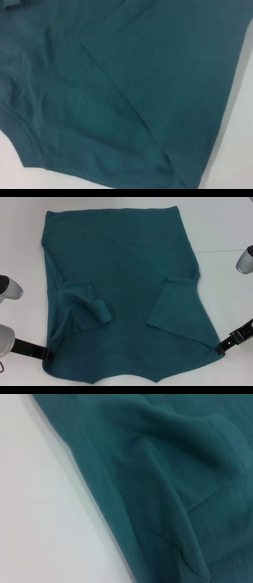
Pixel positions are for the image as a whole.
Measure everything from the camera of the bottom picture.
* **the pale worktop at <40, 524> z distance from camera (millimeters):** 193
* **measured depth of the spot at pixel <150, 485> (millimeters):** 227
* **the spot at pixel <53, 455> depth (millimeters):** 218
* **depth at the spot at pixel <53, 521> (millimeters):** 197
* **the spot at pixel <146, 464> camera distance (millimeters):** 232
